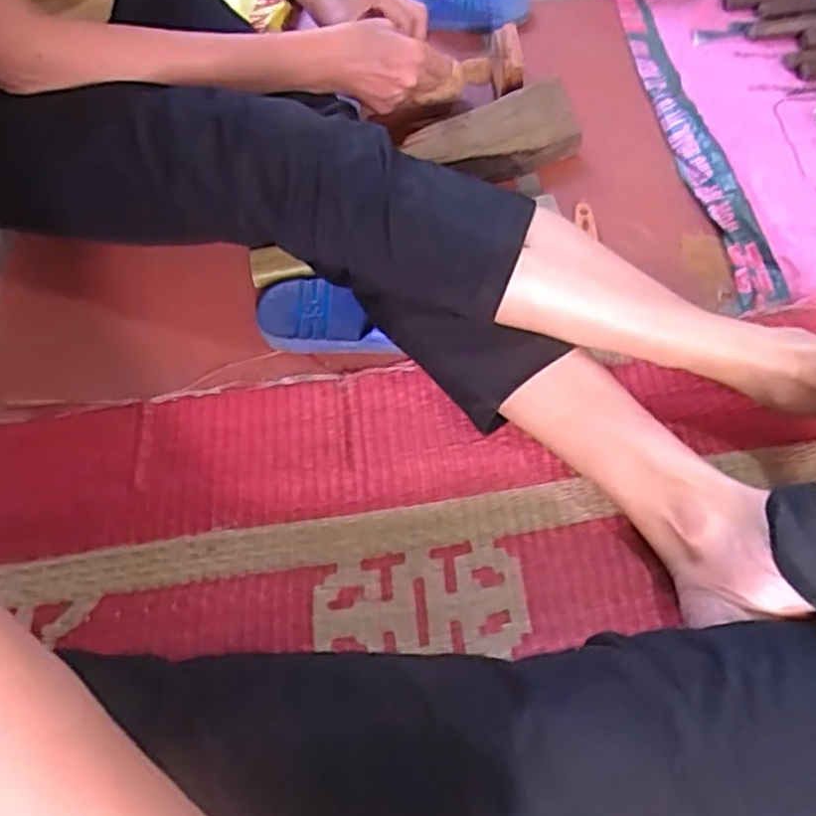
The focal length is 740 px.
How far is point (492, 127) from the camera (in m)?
0.704
